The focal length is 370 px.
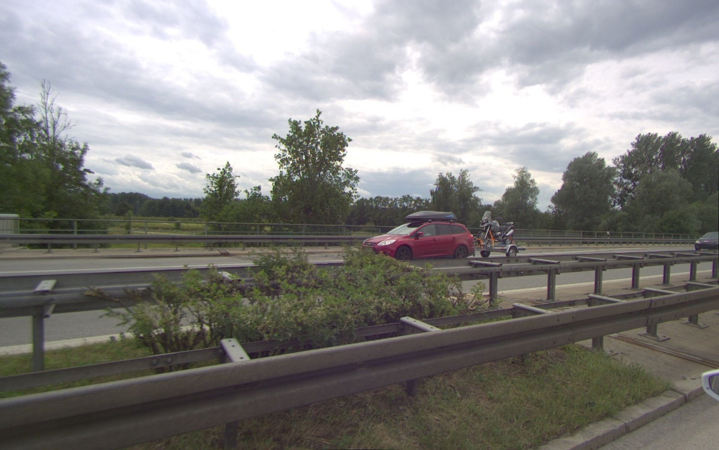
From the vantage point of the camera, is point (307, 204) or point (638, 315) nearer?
point (638, 315)

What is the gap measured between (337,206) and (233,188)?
78.0ft

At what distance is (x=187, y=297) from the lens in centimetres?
282

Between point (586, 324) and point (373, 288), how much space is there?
2092 millimetres

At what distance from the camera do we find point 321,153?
32230 mm

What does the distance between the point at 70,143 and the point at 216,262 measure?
26.6 meters

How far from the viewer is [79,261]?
11.0m

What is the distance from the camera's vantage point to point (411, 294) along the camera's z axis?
3.30 meters

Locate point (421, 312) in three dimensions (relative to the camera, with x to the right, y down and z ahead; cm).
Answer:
(54, 74, 337)

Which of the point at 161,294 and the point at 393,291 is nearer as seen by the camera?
the point at 161,294

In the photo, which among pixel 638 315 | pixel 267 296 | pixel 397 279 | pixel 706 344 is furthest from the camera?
pixel 706 344

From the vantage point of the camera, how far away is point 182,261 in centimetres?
1171

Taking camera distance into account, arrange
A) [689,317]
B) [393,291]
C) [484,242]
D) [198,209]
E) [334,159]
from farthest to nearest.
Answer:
[198,209] → [334,159] → [484,242] → [689,317] → [393,291]

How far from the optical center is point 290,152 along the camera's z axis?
36705 mm

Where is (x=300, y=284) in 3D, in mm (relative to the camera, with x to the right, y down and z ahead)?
(-540, 480, 3238)

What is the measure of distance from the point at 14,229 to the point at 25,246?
149 cm

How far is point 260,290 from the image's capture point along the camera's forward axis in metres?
3.30

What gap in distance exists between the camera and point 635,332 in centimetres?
491

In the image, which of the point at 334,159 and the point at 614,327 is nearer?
the point at 614,327

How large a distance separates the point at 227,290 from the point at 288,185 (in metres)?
33.1

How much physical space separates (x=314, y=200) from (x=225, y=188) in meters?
22.7

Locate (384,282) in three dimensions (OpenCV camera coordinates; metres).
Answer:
(0.23, 0.52, 3.70)

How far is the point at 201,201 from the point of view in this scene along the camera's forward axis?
2064 inches
